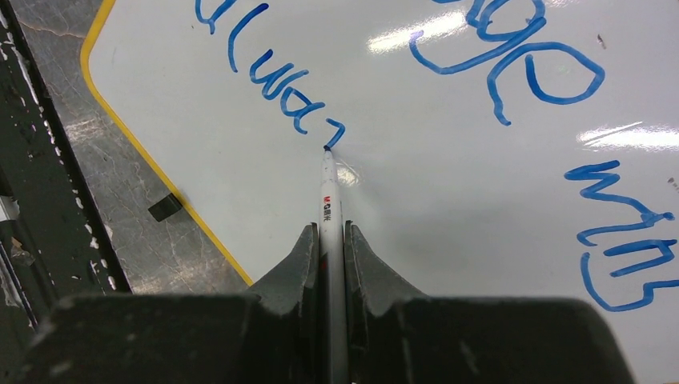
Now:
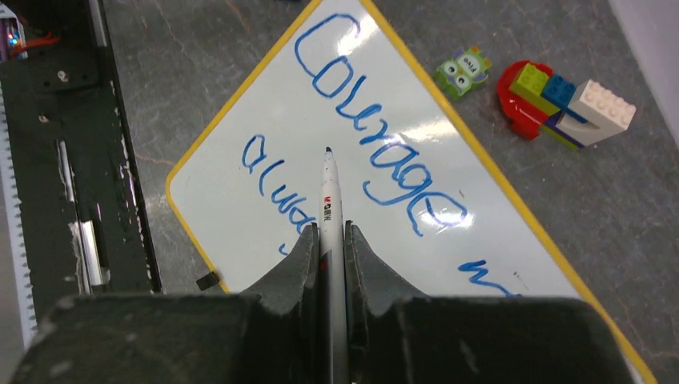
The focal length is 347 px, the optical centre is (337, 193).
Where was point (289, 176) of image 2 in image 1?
[277, 34]
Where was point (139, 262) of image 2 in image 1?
[61, 187]
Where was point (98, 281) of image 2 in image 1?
[3, 215]
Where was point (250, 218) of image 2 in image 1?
[216, 111]
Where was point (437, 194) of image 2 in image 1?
[551, 48]
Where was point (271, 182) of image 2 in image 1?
[248, 47]
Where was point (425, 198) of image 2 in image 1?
[526, 57]
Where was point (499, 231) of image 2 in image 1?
[659, 109]
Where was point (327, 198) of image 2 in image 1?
moved
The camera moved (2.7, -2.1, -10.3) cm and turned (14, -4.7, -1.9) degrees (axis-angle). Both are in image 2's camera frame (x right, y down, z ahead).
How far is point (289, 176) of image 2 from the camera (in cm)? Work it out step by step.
In image 1: (277, 34)
Lens distortion: small
Corrected for the turn = (277, 34) rotated by (-14, 4.7, 1.9) degrees = (313, 128)
Shift in y = 128 - 176 = -48 px
Pixels from centre = 128 - 193 = -65 px
Depth = (focal length * move down - pixels from centre * move ahead) / shift = (347 * (-2.1) - (-65) * (-10.3)) / (-48) = (-728.7 - 669.5) / (-48) = -1398.2 / (-48) = 29.1 cm
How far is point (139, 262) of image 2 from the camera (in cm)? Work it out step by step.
In image 1: (61, 187)
Lens distortion: small
Corrected for the turn = (61, 187) rotated by (-14, 4.7, 1.9) degrees = (98, 262)
Shift in x = 98 - 139 = -41 px
Pixels from centre = 98 - 337 = -239 px
Depth = (focal length * move right - pixels from centre * move ahead) / shift = (347 * 2.7 - (-239) * (-10.3)) / (-41) = (936.9 - 2461.7) / (-41) = -1524.8 / (-41) = 37.2 cm
